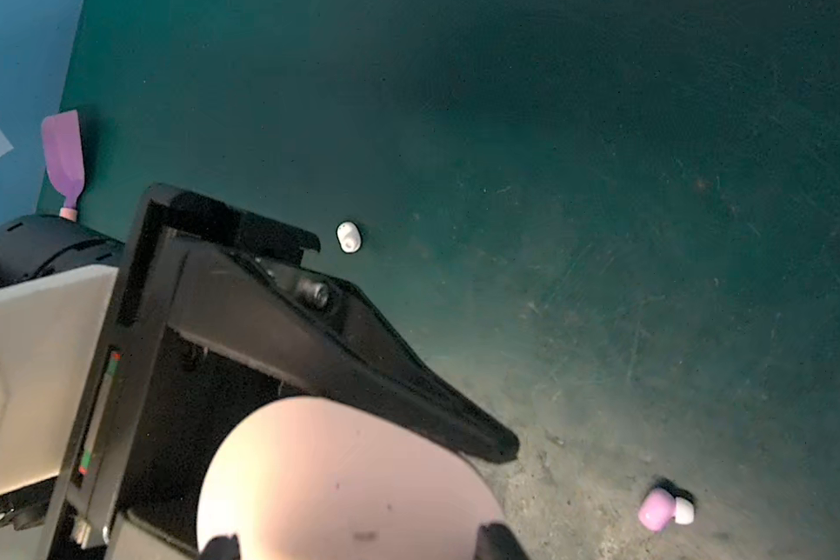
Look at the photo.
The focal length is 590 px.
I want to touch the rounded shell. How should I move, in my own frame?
Right 0.1 centimeters, up 0.6 centimeters, forward 0.1 centimeters

